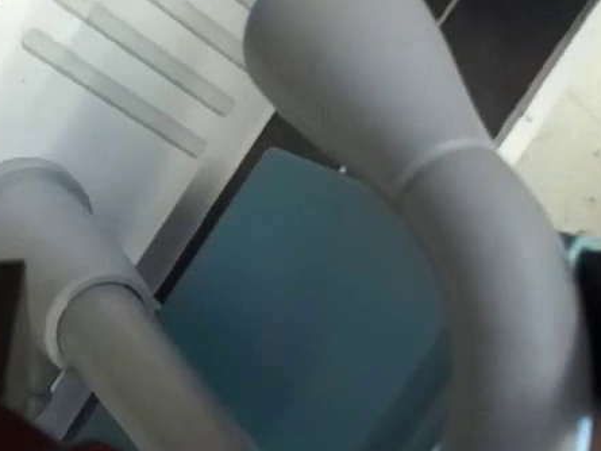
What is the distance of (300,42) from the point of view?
0.688 ft

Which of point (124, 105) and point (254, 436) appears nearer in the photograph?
point (254, 436)

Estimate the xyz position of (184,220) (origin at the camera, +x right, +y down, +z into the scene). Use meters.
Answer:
(-0.044, -0.002, 0.370)

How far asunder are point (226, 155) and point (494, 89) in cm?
10.3

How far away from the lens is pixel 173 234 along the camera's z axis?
1.214 ft

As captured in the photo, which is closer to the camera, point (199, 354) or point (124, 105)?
point (199, 354)

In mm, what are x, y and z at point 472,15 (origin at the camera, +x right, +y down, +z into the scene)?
(54, -69, 334)

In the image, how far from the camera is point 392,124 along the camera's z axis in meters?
0.198

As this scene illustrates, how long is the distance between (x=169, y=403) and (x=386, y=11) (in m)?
0.115

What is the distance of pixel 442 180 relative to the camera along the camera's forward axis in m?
0.188

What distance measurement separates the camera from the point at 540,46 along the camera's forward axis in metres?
0.312

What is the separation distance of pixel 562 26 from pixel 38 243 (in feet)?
0.558

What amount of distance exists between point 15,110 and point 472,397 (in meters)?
0.203

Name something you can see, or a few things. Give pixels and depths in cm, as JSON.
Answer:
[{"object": "spout", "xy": [347, 54], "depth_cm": 20.4}]

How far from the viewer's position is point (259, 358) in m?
0.282

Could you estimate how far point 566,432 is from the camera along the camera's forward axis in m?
0.162

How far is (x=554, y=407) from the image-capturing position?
0.162 m
